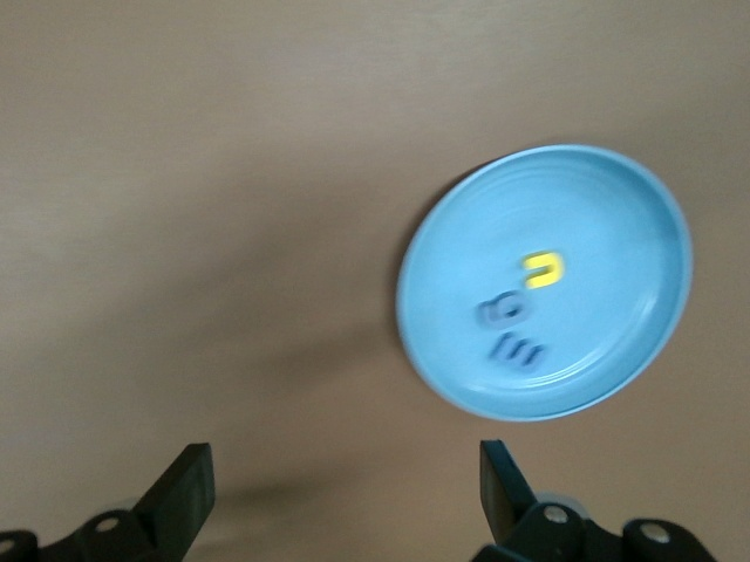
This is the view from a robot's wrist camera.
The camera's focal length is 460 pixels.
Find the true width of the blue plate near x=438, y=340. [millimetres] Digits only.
199
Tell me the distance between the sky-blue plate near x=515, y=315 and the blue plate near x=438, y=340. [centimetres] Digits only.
5.8
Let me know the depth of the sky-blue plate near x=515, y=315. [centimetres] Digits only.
32.8
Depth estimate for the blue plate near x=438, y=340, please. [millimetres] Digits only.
327
